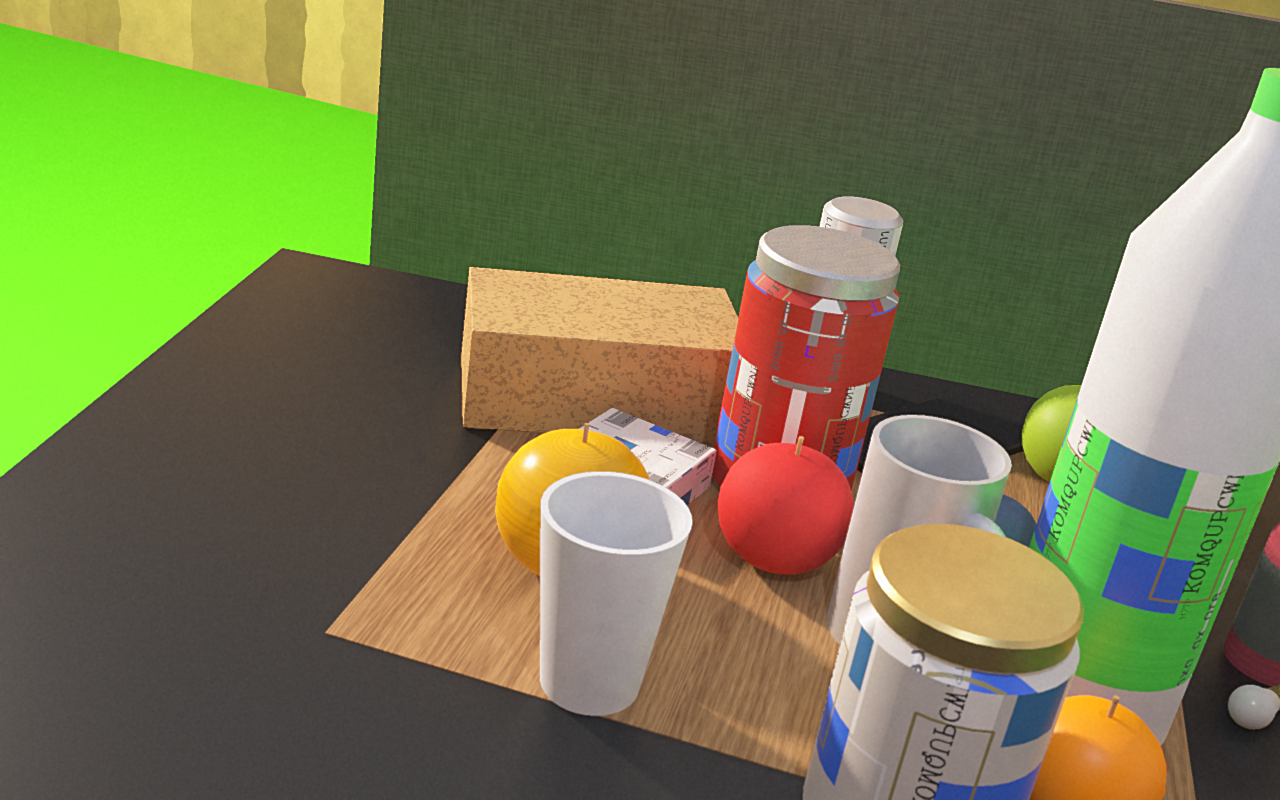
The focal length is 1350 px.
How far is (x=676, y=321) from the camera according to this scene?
0.853 m

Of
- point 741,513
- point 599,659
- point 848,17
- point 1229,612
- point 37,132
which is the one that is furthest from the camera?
point 37,132

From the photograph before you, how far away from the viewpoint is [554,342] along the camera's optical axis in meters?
0.807

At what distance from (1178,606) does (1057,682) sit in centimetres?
12.8

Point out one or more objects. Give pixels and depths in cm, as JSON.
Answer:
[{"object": "bulb", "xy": [1254, 705], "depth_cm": 65.9}, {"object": "cup", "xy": [605, 585], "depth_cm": 56.6}]

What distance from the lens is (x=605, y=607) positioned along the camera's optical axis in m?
0.573

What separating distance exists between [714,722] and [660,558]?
9.8 centimetres

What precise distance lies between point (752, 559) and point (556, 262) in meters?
0.616

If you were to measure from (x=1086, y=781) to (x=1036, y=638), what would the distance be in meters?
0.104

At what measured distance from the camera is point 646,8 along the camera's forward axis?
1.160 meters

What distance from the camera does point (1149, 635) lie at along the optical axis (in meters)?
0.601

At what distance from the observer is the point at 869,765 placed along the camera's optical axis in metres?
0.519

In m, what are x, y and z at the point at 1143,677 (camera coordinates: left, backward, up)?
(-0.228, -0.612, -0.126)

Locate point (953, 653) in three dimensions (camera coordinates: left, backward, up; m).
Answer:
(-0.113, -0.487, -0.091)

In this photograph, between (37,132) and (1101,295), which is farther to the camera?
(37,132)

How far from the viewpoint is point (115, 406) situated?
2.597 feet

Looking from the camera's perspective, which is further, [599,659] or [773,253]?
[773,253]

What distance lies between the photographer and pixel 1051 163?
116.0 cm
